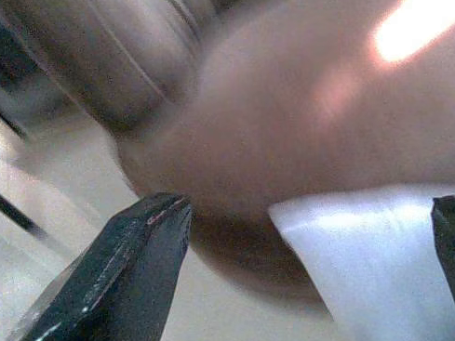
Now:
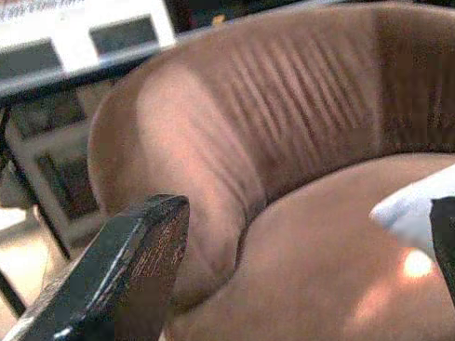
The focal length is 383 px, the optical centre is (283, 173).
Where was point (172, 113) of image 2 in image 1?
out of view
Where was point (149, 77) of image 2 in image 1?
out of view
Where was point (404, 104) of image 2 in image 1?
out of view
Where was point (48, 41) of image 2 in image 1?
out of view
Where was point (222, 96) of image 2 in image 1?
out of view
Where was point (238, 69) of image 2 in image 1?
out of view
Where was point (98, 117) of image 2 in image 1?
out of view
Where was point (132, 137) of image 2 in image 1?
out of view
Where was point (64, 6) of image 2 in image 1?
out of view
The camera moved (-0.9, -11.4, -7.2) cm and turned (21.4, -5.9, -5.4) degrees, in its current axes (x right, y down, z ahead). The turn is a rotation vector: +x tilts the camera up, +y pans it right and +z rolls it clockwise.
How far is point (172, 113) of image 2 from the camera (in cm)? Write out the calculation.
In image 1: out of view, so can't triangulate
Estimated depth ≈ 61.8 cm
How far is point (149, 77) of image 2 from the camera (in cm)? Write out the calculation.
In image 1: out of view, so can't triangulate
Estimated depth ≈ 65.9 cm
